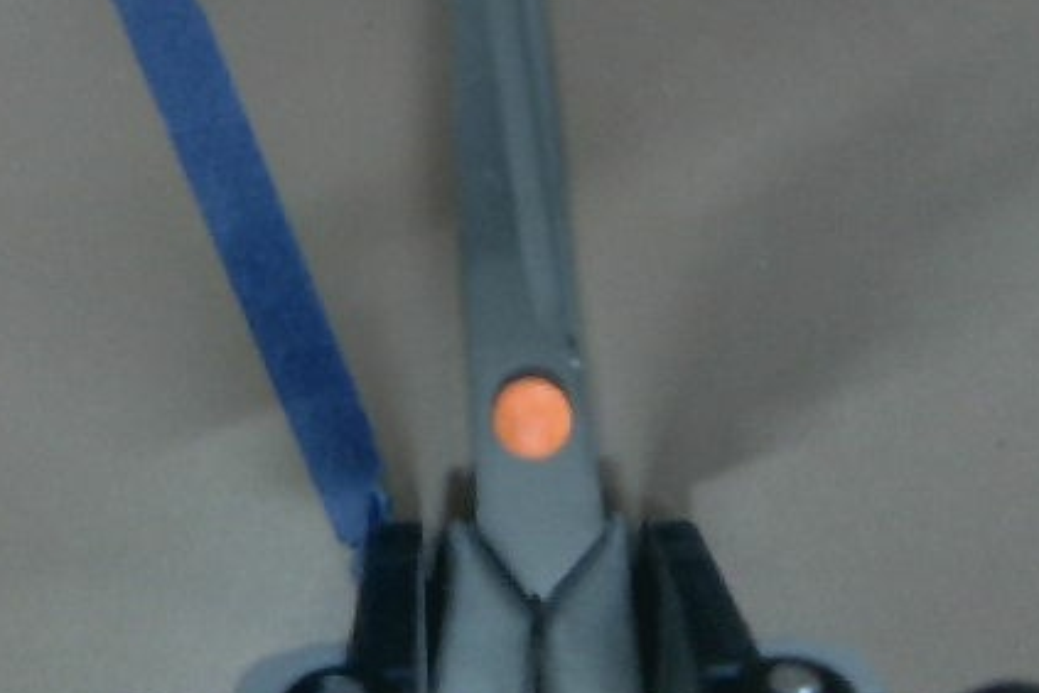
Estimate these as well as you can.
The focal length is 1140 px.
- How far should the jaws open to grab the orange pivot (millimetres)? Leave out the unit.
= 10
